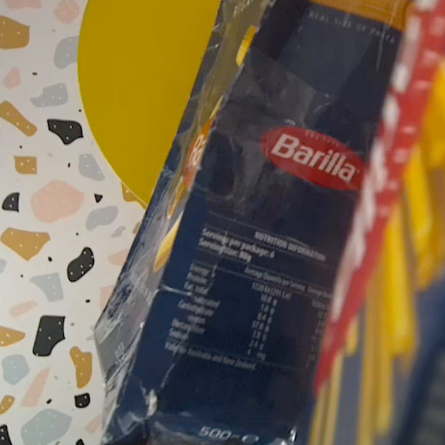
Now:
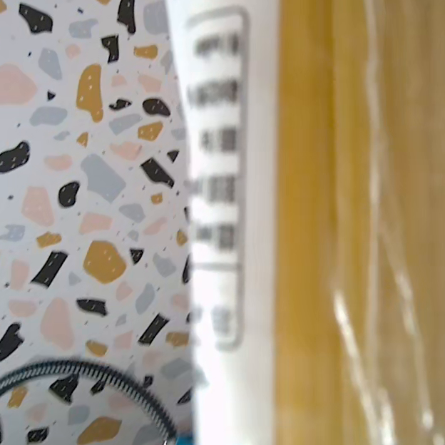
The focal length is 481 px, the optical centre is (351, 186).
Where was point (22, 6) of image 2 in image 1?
[50, 122]
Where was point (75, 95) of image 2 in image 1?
[121, 190]
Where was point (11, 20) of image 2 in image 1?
[44, 138]
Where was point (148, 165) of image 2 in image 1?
hidden
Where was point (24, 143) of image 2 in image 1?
[86, 249]
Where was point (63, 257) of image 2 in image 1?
hidden
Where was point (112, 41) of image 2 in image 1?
hidden
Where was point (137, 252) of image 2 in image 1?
hidden
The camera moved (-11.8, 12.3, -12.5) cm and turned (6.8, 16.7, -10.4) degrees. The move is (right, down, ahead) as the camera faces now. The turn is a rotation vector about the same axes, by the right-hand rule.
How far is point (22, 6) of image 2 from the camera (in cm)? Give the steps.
Same point in image 1: (50, 122)
Lens distortion: small, but non-square pixels can throw off triangulation
Depth ≈ 63.2 cm
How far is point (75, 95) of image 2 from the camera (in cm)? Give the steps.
Same point in image 1: (121, 190)
Lens distortion: small, but non-square pixels can throw off triangulation
Depth ≈ 68.3 cm
